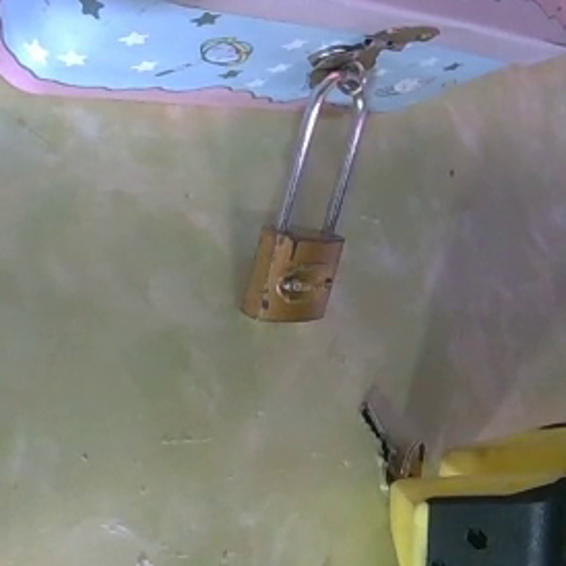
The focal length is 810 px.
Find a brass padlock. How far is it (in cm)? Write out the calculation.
Location: (294, 269)
Edges: (279, 321), (351, 66)
Apparent span = √((351 − 279)² + (321 − 66)²) = 265 px
Actual span ≈ 7.4 cm
Depth = focal length × actual span / apparent span = 810 × 7.4 / 265 = 22.6 cm
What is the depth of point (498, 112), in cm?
37.4
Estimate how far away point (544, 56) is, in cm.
25.6
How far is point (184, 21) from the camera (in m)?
0.18
